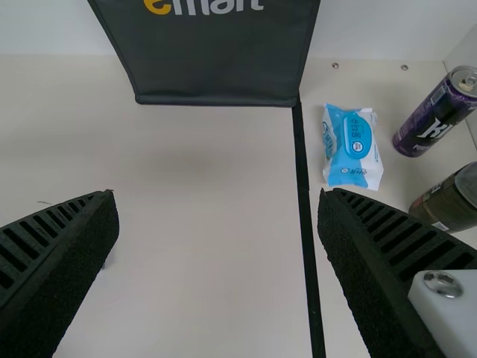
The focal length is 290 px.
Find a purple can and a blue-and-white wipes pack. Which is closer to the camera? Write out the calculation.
Purple can: at (451, 102), depth ~ 38.7 cm
Blue-and-white wipes pack: at (353, 163), depth ~ 44.0 cm
Comparison: 38.7 < 44.0
Closer: purple can
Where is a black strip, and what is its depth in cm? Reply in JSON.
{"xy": [317, 335], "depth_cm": 38.5}
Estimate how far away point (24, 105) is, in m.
0.54
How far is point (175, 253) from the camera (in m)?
0.43
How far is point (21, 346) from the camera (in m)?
0.06
